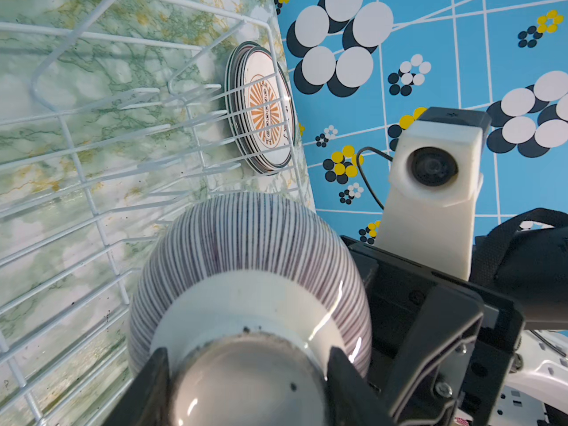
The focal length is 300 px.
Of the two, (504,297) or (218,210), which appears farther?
(504,297)

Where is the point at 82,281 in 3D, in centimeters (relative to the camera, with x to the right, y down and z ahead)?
(-16.6, 5.2, 22.9)

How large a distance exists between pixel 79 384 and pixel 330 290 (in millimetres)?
227

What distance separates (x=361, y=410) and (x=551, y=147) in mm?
723

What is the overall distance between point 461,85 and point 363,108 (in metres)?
0.182

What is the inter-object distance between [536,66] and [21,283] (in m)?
0.784

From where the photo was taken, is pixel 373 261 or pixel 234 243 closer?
pixel 234 243

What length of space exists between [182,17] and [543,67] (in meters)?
0.615

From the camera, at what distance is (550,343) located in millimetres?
293

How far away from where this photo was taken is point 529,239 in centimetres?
22.1

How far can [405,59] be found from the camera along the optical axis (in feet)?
2.055

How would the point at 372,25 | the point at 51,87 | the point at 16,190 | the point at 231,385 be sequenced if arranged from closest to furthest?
the point at 231,385 < the point at 16,190 < the point at 51,87 < the point at 372,25

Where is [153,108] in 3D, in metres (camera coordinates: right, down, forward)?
(-0.142, -0.107, 0.303)

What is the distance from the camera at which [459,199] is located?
15.8 cm

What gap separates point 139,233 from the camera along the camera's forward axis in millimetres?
281

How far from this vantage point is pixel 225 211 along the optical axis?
110 millimetres

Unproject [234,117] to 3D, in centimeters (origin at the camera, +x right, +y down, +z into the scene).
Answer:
(-6.9, -12.4, 39.5)

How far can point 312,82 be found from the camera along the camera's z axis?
0.701m

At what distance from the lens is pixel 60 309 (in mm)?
213

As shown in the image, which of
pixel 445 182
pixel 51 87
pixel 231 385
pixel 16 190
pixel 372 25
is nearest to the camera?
pixel 231 385

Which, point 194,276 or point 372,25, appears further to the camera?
point 372,25

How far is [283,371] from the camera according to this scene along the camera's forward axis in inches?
3.63

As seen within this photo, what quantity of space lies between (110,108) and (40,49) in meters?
0.066
